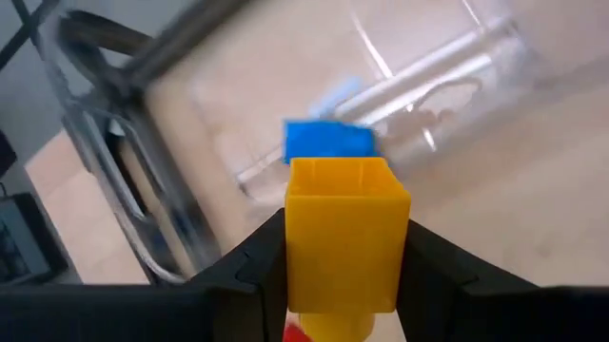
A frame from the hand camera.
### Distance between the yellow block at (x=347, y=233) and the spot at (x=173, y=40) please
24cm

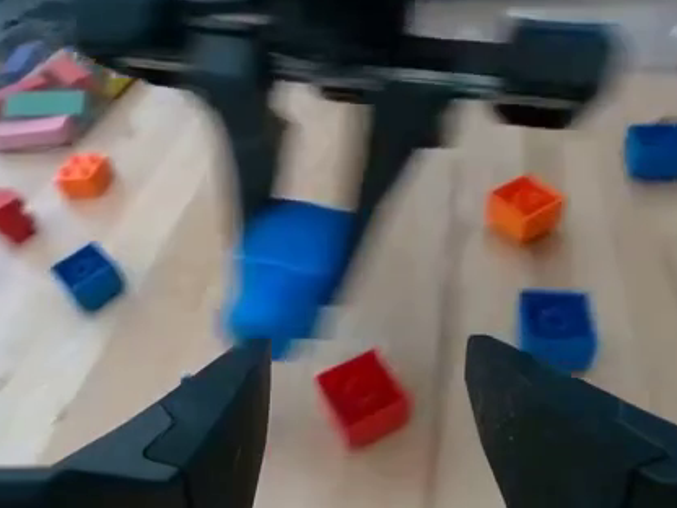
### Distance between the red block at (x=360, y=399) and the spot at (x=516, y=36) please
15cm

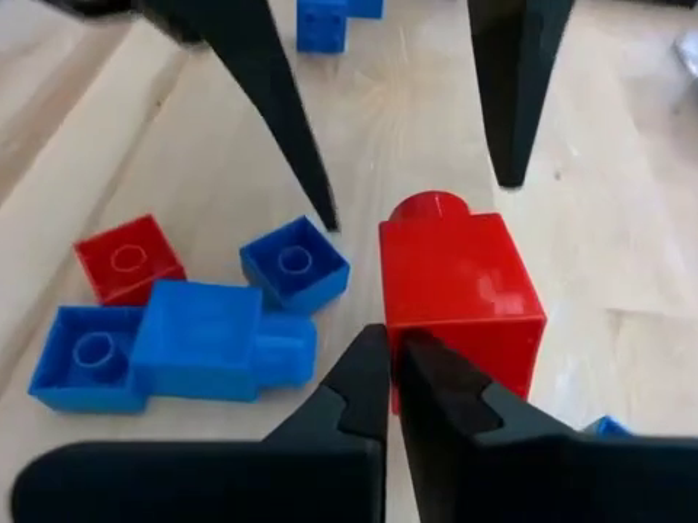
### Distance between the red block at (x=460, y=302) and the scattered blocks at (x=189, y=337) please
9cm

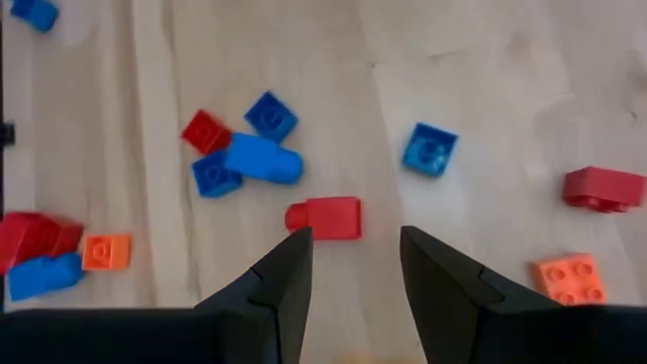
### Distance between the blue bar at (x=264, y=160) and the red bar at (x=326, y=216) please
7cm

